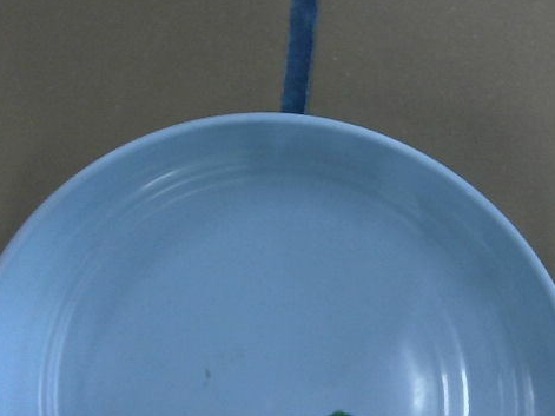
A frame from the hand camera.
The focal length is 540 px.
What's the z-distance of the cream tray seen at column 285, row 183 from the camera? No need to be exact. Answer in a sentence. The camera can't see the cream tray from here.
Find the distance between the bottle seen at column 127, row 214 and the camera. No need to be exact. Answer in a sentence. I can't find the bottle in this picture.
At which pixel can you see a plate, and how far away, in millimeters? column 222, row 289, 196 millimetres
